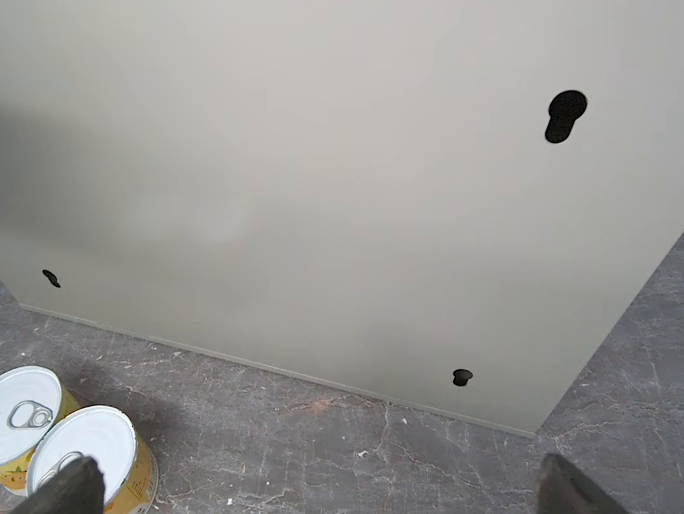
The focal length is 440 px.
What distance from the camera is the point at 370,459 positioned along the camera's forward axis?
0.382 m

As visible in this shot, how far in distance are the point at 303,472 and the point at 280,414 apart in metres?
0.051

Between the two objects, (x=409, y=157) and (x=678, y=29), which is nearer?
(x=678, y=29)

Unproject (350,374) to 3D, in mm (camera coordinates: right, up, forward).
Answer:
(6, -96, 396)

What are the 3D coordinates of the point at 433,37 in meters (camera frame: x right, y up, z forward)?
(0.039, 0.088, 0.187)

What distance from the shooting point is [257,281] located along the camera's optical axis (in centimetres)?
33.5

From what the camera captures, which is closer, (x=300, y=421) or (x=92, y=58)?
(x=92, y=58)

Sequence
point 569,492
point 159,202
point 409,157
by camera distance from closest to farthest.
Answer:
point 569,492 → point 409,157 → point 159,202

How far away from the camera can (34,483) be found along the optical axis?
30.6 cm

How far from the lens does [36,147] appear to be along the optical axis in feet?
0.947

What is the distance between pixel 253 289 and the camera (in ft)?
1.121

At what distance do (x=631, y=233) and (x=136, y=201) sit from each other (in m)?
0.301

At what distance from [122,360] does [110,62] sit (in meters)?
0.297

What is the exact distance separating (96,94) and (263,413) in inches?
11.05

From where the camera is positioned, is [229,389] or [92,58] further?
[229,389]

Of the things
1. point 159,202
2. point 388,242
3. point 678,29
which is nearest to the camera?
point 678,29

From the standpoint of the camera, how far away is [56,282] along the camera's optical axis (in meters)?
0.412

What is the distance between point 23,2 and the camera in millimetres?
216

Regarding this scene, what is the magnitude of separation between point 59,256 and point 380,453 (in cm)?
32.2

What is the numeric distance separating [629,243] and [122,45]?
0.280m

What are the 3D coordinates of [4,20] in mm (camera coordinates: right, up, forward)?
(-185, 121, 226)

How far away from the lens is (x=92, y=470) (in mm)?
91

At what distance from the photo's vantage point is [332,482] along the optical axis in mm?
369
